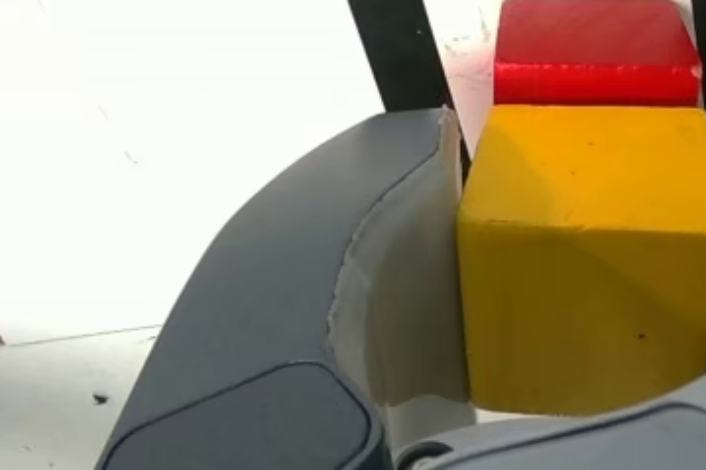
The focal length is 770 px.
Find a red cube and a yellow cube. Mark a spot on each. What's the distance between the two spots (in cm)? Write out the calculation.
Red cube: pixel (563, 50), depth ≈ 15.3 cm
Yellow cube: pixel (563, 295), depth ≈ 11.5 cm
Gap in the image plane ≈ 4.4 cm
Depth gap = 15.3 − 11.5 = 3.8 cm
Total distance = √(gap in the image plane² + depth gap²) = √(4.4² + 3.8²) = 5.8 cm
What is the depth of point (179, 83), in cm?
20.4
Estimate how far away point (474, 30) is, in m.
0.19
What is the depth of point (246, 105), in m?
0.20
